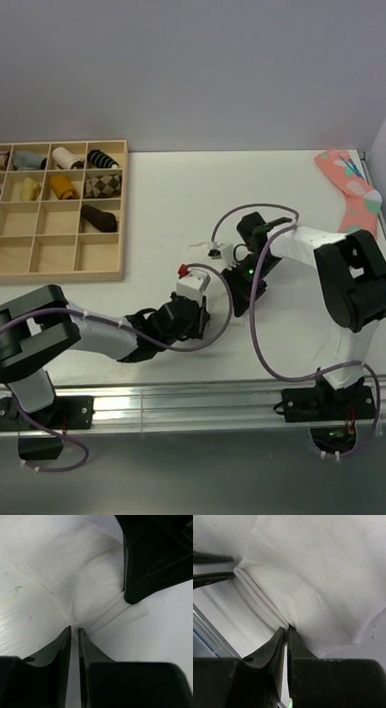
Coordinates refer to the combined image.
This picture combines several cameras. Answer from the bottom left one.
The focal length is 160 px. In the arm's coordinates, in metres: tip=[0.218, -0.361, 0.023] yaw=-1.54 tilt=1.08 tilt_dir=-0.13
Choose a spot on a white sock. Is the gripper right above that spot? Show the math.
White sock: pixel (94, 583)
Spot straight below the gripper: (72, 631)
Error right in the picture ≈ 0.023 m
Error up in the picture ≈ 0.052 m
Picture right, in the arm's axes = (cos(yaw), sin(yaw)) = (cos(-1.54), sin(-1.54)) = (0.031, -1.000)
Picture up, in the arm's axes = (-sin(yaw), cos(yaw)) = (1.000, 0.031)
Move = error right × picture right + error up × picture up = 0.023 × (0.031, -1.000) + 0.052 × (1.000, 0.031) = (0.053, -0.021) m
Goal = tip + move = (0.218, -0.361) + (0.053, -0.021) = (0.271, -0.382) m
Length of the move = √(0.053² + (-0.021)²) = 0.057 m
Lined up (within 0.02 m)? 0.057 ≥ 0.02, so no
